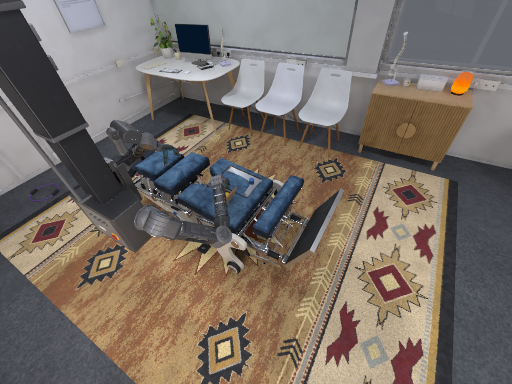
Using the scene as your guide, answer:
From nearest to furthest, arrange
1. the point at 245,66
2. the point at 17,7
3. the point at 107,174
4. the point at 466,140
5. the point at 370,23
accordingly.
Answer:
the point at 17,7
the point at 107,174
the point at 370,23
the point at 466,140
the point at 245,66

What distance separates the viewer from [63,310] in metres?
1.75

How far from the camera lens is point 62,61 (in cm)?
282.0

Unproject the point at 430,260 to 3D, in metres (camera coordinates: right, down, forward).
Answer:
(1.329, 0.522, 1.860)

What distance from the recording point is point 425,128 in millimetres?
2356

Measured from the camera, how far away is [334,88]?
2.77 meters

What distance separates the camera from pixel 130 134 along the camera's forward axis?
1035 mm

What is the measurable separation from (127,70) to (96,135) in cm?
102.8

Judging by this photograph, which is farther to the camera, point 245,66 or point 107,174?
point 245,66

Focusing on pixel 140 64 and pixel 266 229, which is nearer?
pixel 266 229

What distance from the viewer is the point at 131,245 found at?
3.705ft

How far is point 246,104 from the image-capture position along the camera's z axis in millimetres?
2979

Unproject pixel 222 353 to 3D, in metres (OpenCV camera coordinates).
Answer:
(-0.206, 0.993, 1.502)

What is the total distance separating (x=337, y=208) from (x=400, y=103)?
1.18 metres

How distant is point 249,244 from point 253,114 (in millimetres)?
2546

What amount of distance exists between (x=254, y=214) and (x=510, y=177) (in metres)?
2.67

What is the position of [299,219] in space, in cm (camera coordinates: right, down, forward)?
(34.0, 21.5, 191.0)

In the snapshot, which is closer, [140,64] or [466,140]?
[466,140]

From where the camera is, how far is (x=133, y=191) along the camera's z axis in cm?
112.4

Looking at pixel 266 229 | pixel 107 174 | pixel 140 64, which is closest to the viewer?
pixel 107 174

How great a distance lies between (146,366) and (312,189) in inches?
76.02

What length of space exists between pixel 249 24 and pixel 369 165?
2202 mm

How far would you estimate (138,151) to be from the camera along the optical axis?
1432 millimetres
